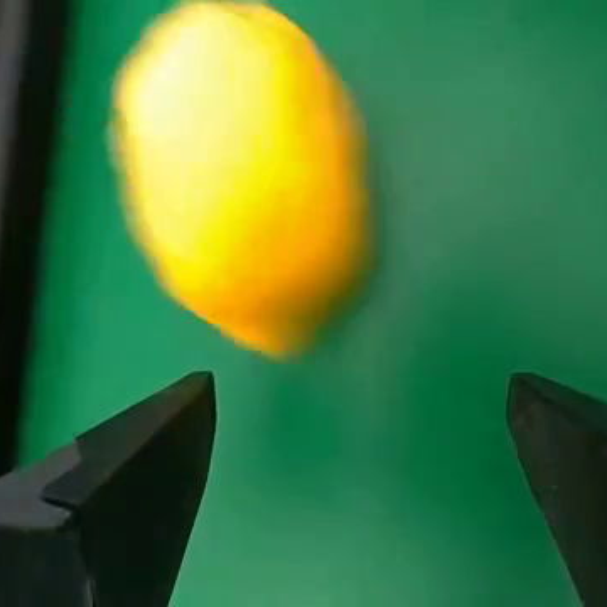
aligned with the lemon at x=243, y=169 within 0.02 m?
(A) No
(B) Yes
(A) No
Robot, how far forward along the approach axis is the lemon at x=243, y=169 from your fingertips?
0.5 cm
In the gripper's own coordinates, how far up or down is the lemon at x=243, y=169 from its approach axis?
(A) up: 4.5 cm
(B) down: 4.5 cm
(A) up: 4.5 cm
